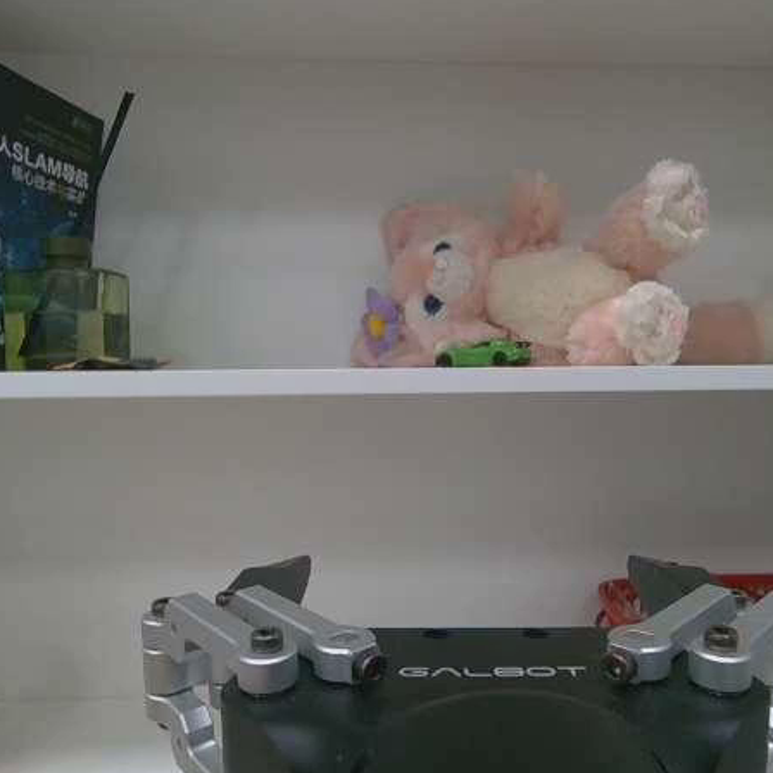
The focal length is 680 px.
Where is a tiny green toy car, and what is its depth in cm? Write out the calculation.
Position in the image: (492, 352)
Opposite edges: (437, 355), (530, 352)
Size in the image = sqrt((530 - 437)**2 + (355 - 352)**2) = 93 px
Actual size ~ 7.9 cm
Depth = focal length * actual size / size in the image = 680 * 7.9 / 93 = 57.8 cm
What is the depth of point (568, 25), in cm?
63.1
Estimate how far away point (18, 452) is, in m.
0.700
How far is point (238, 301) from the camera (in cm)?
70.7
